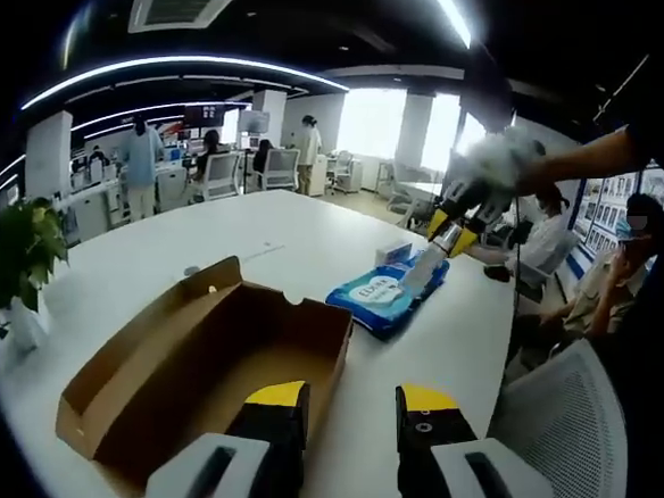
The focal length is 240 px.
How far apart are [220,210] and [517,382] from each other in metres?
1.003

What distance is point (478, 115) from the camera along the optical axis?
0.702 m

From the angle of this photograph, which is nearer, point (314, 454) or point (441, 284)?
point (314, 454)

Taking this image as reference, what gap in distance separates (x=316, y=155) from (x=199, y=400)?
3583 millimetres

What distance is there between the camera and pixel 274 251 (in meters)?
0.583

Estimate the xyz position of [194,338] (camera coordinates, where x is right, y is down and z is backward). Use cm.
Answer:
(-15.2, 9.1, -21.7)

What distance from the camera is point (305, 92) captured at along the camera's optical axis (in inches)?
191.97

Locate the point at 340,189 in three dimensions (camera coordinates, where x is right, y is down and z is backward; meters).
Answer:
(0.149, -1.137, -4.465)

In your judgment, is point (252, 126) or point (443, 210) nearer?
point (443, 210)

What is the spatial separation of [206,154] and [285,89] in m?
3.792

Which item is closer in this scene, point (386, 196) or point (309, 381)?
point (309, 381)

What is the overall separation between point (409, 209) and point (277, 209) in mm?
1698

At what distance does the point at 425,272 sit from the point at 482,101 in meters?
0.927

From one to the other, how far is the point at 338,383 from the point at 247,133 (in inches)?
147.10

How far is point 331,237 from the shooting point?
70.3 cm

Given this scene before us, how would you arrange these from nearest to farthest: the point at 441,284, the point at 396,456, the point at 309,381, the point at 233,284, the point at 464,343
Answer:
the point at 396,456, the point at 309,381, the point at 233,284, the point at 464,343, the point at 441,284

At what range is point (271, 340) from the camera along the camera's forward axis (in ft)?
1.033

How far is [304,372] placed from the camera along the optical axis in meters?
0.276

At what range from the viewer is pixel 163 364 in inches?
6.70

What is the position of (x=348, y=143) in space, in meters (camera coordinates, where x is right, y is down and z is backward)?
(0.305, -2.214, -4.679)

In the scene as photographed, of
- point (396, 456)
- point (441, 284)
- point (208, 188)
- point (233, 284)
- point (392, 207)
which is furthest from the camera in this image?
point (392, 207)

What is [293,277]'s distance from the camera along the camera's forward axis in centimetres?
48.5

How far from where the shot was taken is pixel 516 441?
0.150m
